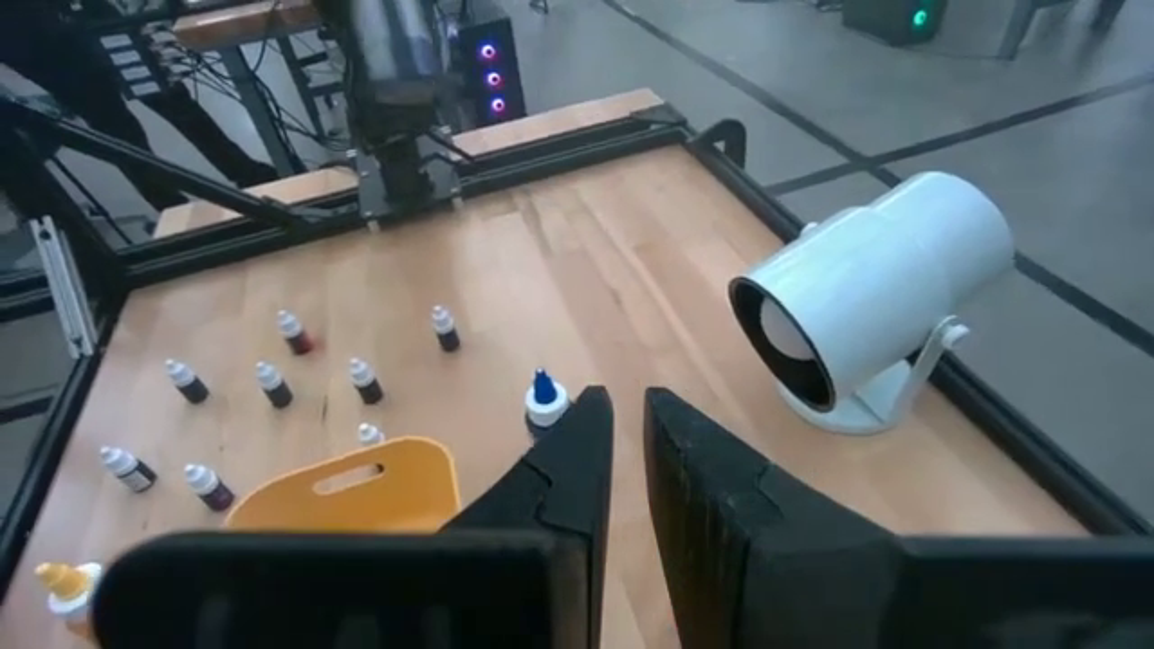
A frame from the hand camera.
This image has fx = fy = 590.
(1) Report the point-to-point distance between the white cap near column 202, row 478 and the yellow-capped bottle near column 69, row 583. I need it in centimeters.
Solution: My estimate is 13.2 centimeters.
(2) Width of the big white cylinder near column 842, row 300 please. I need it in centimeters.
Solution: Looks like 9.6 centimeters.
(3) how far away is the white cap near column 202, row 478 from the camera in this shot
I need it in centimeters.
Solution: Looks like 43.9 centimeters.
